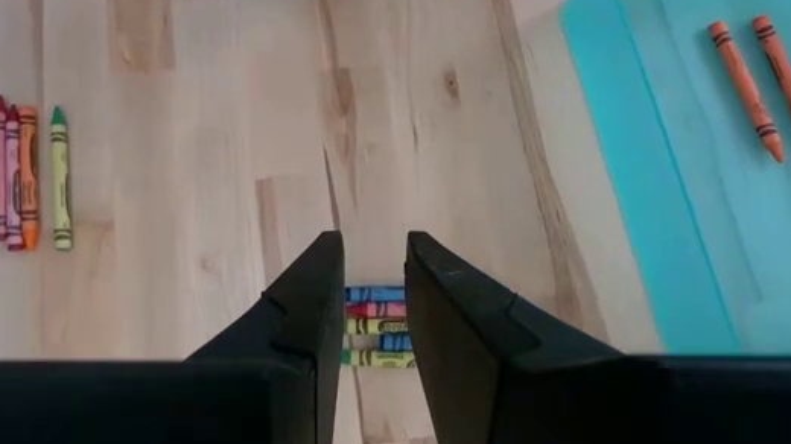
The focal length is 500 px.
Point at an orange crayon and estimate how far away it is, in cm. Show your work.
Pixel: (729, 52)
Edges: (716, 24), (781, 161)
Size in the image = √((781 - 716)² + (161 - 24)²) = 152 px
Real size ≈ 9.0 cm
Distance from the camera = focal length · real size / size in the image = 500 · 9.0 / 152 = 29.6 cm
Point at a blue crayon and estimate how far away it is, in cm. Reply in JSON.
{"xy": [361, 294], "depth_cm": 27.7}
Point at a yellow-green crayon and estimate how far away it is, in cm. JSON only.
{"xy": [361, 326], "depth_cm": 27.3}
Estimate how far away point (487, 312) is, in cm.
7.1
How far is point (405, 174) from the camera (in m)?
0.296
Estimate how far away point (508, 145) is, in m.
0.298
